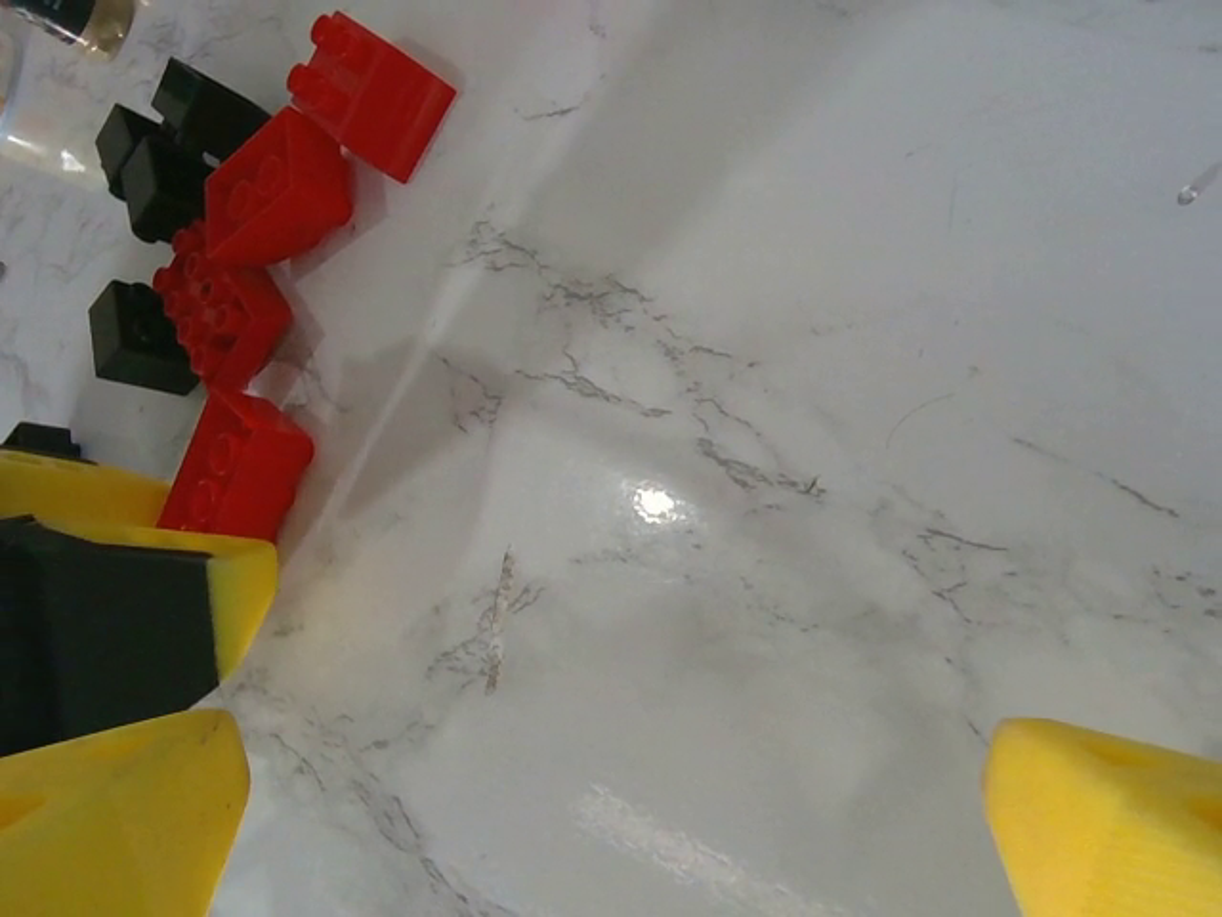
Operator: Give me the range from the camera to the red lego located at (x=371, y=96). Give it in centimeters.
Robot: 21.6 cm, roughly.
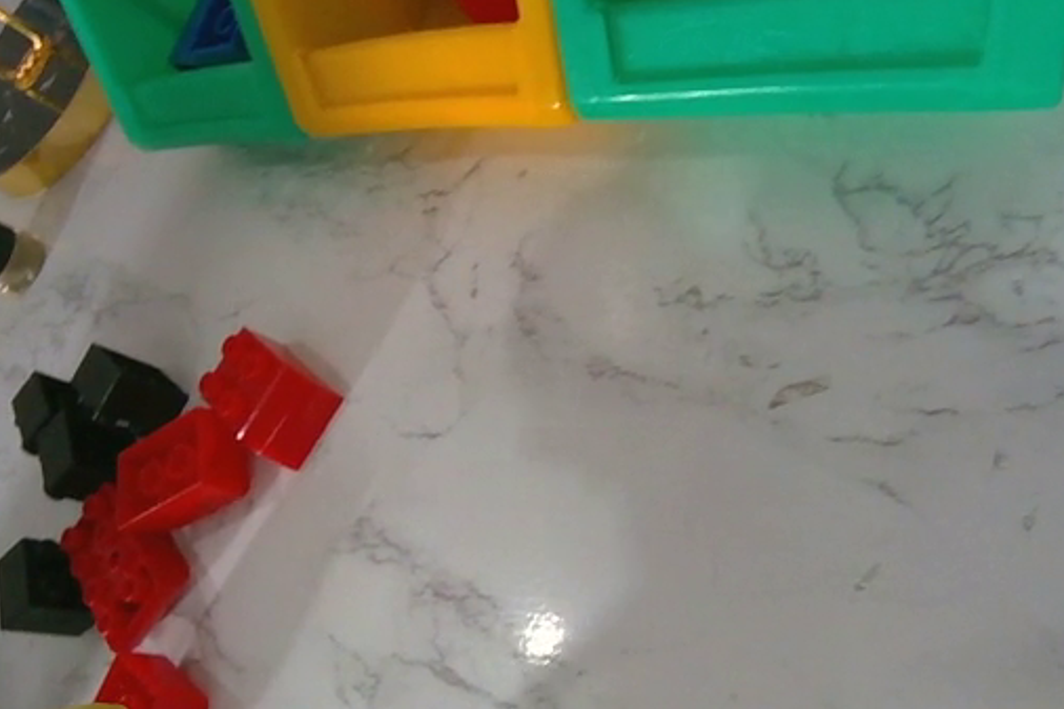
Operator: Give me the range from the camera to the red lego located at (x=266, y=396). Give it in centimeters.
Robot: 28.7 cm, roughly.
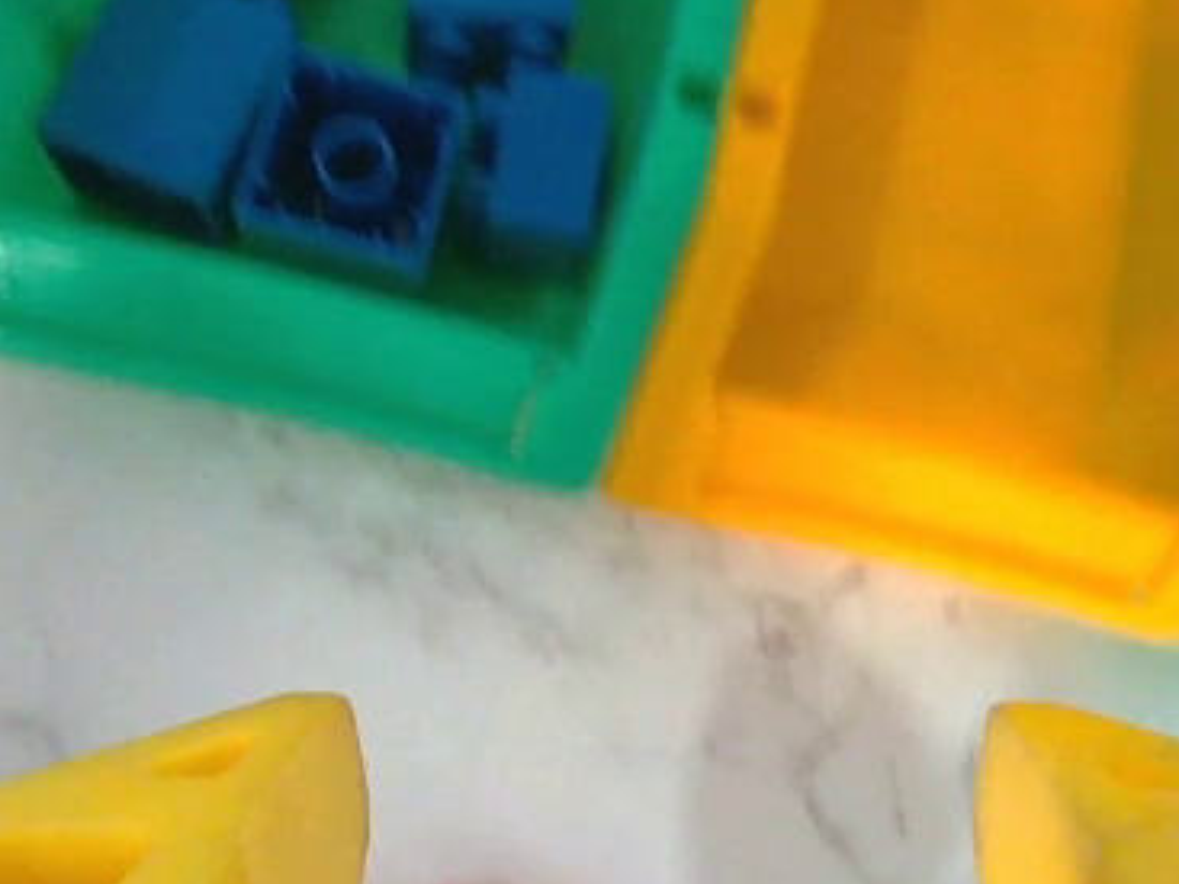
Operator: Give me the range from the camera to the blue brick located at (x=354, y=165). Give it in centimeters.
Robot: 21.9 cm, roughly.
